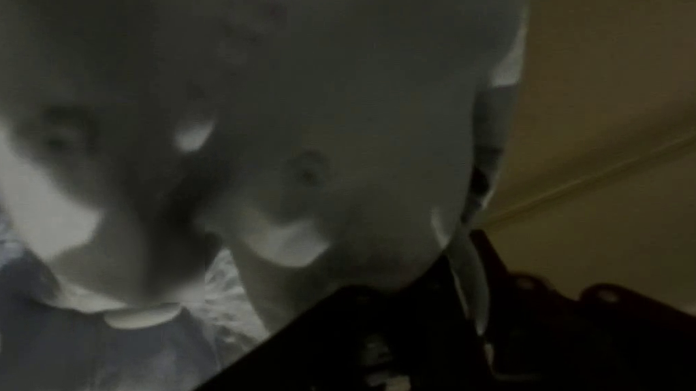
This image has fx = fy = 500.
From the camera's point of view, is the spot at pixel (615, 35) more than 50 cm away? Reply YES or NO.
NO.
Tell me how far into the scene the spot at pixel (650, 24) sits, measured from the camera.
Looks like 38.8 cm.
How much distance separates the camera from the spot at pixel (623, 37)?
The depth is 39.6 cm.
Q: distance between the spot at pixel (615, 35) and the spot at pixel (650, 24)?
Best guess: 2.5 cm.
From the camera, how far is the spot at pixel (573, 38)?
The depth is 41.3 cm.
